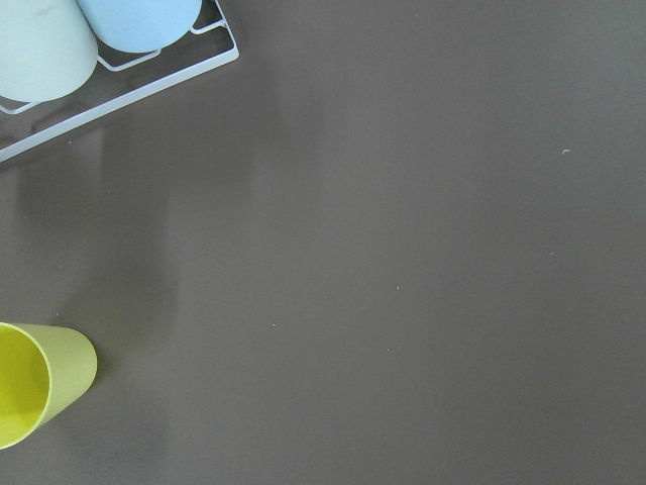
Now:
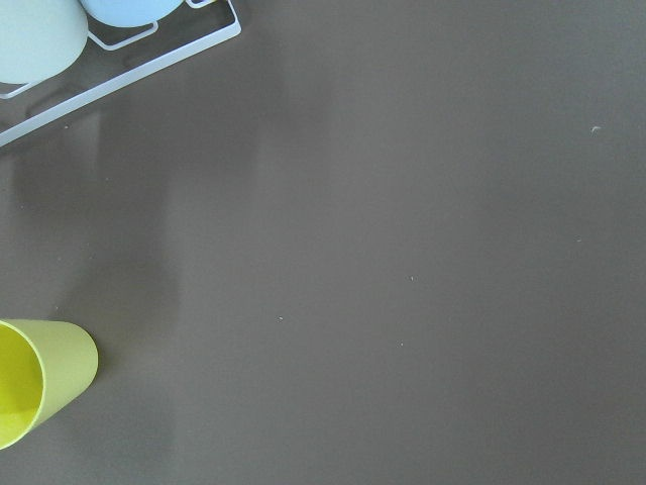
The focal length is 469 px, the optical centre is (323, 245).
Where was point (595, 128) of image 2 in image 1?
[564, 152]
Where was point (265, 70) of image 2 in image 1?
[261, 92]
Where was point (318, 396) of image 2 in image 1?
[307, 399]
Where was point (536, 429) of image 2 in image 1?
[511, 431]
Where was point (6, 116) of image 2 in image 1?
[13, 131]
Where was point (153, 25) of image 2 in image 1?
[157, 50]
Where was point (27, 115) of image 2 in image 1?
[33, 131]
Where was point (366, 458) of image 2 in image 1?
[353, 458]
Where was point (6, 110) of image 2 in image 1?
[13, 126]
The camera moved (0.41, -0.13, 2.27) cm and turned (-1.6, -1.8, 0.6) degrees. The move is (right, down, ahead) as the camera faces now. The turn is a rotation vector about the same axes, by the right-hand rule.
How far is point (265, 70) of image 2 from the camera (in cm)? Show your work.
Match in image 1: (261, 92)
Lens distortion: small
With the camera's turn undone = (261, 92) rotated by (1.6, 1.8, -0.6) degrees = (274, 79)
Parallax in x = 274 − 265 = 9 px, too small to triangulate
Depth by eye ≈ 35.7 cm
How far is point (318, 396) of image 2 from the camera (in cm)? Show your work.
Match in image 1: (307, 399)
Lens distortion: small
With the camera's turn undone = (307, 399) rotated by (1.6, 1.8, -0.6) degrees = (323, 385)
Parallax in y = 385 − 396 = -11 px
Pixels from centre = 385 − 245 = 140 px
Depth = (focal length × move down − pixels from centre × move ahead) ÷ parallax = (469 × (-0.13) − 140 × 2.27) ÷ (-11) = (-60.97 − 317.8) ÷ (-11) = -378.77 ÷ (-11) = 34.4 cm
